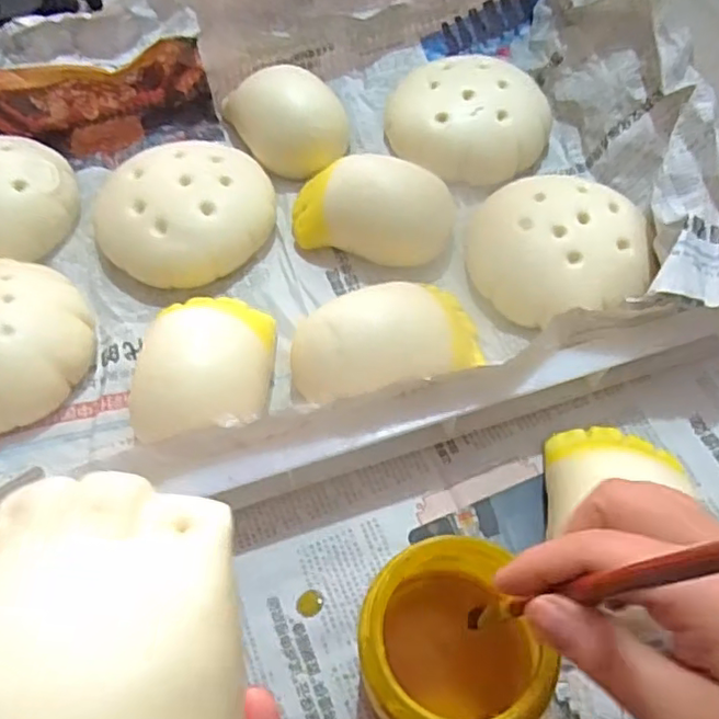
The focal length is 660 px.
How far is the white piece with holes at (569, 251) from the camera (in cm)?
45.2
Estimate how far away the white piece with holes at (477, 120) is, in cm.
52.3
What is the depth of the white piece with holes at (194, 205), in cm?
47.9
